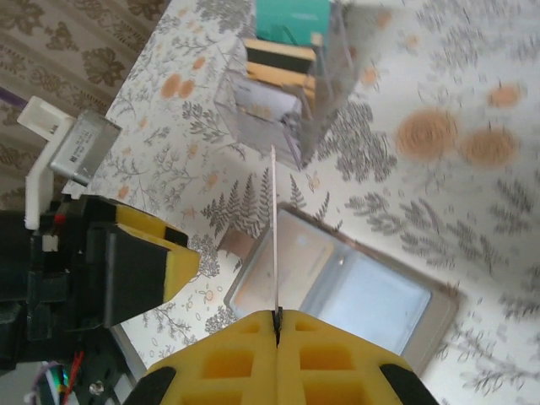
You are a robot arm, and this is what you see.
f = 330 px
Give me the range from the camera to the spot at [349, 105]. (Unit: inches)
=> around 11.2 in
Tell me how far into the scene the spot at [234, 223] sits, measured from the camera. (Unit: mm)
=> around 318 mm
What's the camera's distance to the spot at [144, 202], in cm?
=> around 41.3 cm
